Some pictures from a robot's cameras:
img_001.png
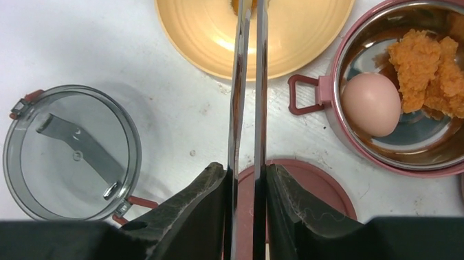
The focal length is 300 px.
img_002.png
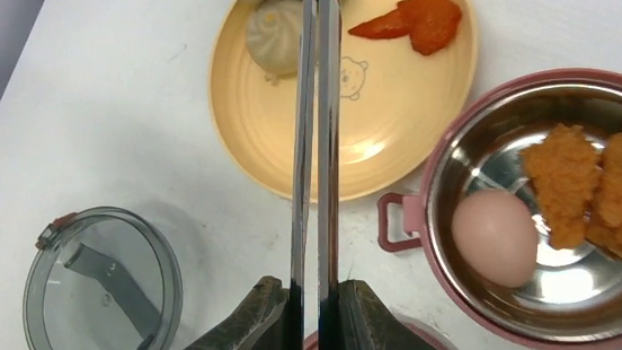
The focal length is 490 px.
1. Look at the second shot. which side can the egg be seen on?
Right.
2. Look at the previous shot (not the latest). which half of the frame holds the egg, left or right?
Right.
